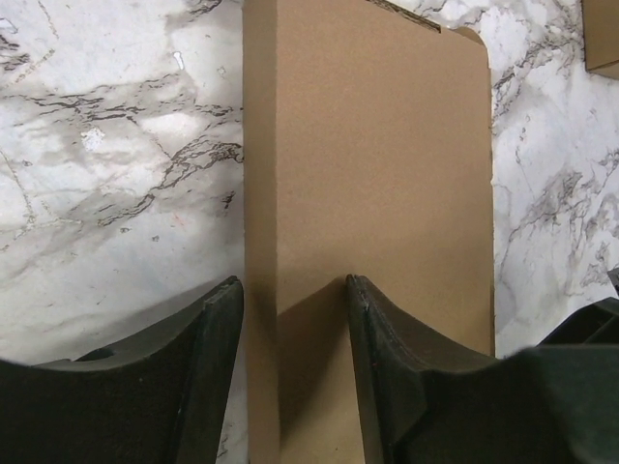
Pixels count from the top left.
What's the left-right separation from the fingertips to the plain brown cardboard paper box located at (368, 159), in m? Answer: right: 0.03
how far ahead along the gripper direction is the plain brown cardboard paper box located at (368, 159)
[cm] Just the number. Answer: 4
